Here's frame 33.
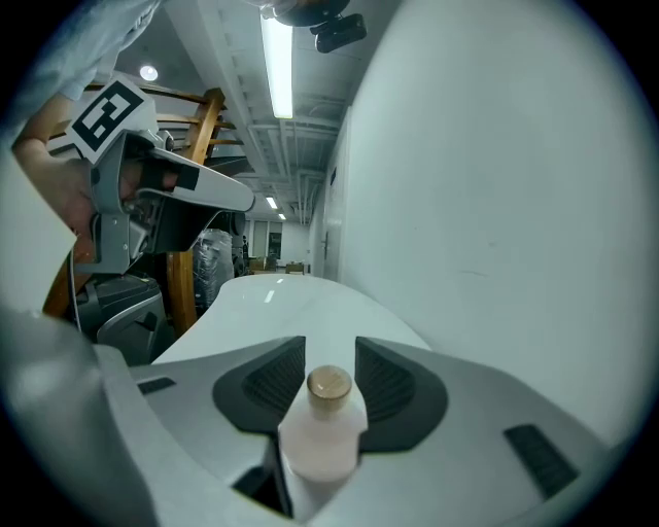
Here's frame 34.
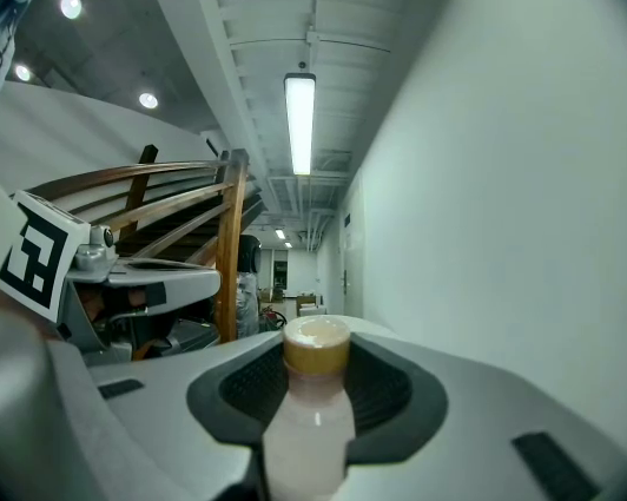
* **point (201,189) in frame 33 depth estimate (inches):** 4.7
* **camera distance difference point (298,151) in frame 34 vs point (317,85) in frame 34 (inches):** 14.4
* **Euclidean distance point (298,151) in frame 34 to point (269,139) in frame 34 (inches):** 18.1
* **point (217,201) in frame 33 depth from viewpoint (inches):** 5.4
